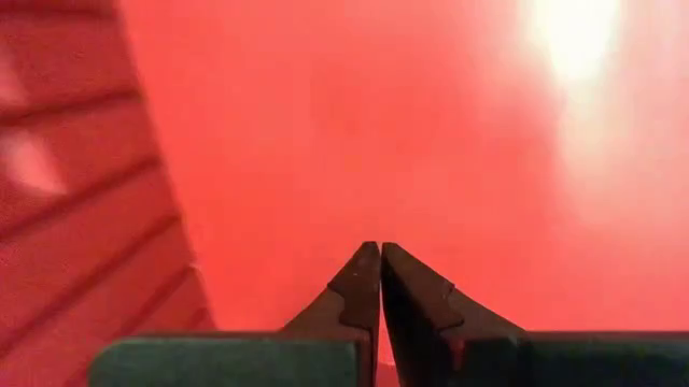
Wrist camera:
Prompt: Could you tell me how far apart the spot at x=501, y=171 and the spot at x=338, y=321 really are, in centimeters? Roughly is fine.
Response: 12

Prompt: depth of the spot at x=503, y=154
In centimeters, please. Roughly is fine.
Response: 15

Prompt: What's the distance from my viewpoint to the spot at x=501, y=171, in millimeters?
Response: 150

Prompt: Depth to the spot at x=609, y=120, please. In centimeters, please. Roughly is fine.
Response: 13

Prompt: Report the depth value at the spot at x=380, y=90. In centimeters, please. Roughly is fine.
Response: 15

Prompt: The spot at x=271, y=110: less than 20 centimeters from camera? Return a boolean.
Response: True

